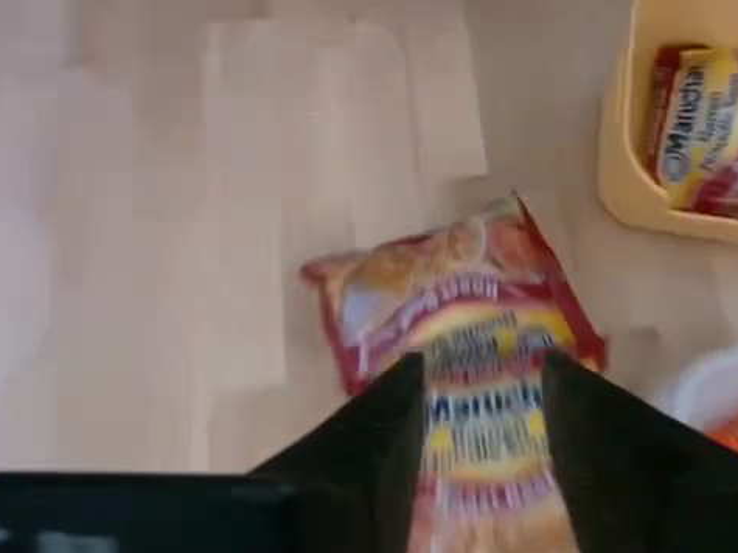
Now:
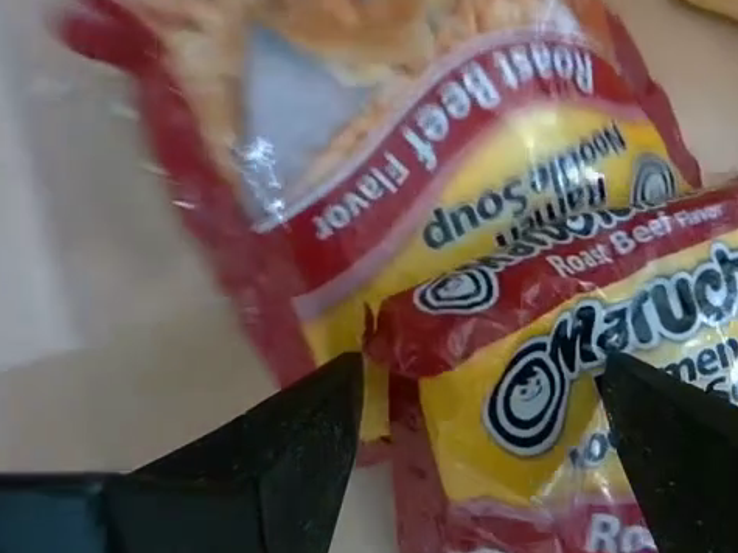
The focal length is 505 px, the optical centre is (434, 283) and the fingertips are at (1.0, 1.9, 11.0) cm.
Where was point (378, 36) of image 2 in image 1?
[393, 280]
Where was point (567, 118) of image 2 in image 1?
[477, 312]
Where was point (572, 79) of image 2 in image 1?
[483, 294]
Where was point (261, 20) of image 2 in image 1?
[355, 275]
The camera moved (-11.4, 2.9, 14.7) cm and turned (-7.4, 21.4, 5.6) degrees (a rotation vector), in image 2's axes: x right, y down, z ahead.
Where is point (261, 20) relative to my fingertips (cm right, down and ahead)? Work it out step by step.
Same point in image 1: (355, 275)
Lens distortion: small
With the camera's turn undone = (355, 275) rotated by (7.4, -21.4, -5.6) degrees = (133, 222)
Parallax in y = 222 − 20 = 202 px
Pixels from centre = 222 − 283 = -61 px
Depth = (focal length × move down − pixels from centre × move ahead) ÷ parallax = (505 × 2.9 − (-61) × 14.7) ÷ 202 = (1464.5 − (-896.7)) ÷ 202 = 2361.2 ÷ 202 = 11.7 cm
Right of the camera = (x − centre x) × depth ÷ focal length = (261 − 434) × 11.7 ÷ 505 = -4.0 cm
Down from the camera = (y − centre y) × depth ÷ focal length = (20 − 283) × 11.7 ÷ 505 = -6.1 cm
Offset = (right, down, depth) − fingertips = (-4.0, -6.1, 11.7) − (1.0, 1.9, 11.0) = (-5.0, -8.0, 0.7) cm
Between the fingers? no
